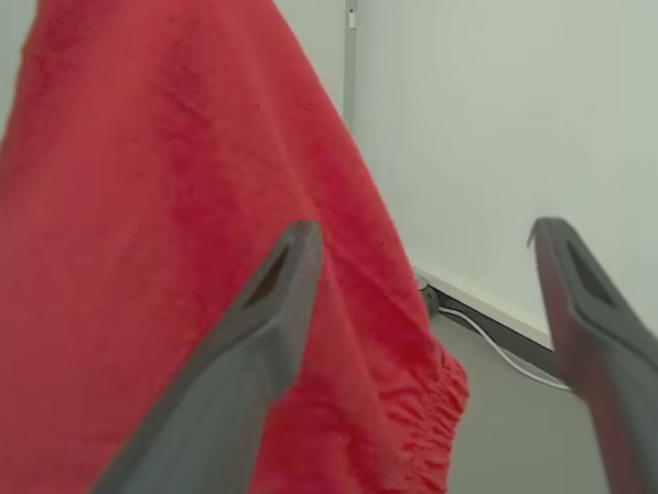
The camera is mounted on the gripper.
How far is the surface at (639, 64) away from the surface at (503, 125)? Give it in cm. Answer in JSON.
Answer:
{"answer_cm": 19}
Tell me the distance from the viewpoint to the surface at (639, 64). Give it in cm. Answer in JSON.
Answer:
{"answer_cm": 53}
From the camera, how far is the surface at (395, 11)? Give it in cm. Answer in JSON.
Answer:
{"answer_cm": 75}
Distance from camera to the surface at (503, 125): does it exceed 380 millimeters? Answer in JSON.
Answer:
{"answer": true}
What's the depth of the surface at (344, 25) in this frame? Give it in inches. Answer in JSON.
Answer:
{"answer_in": 30}
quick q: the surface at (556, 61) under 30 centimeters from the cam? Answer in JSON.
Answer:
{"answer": false}
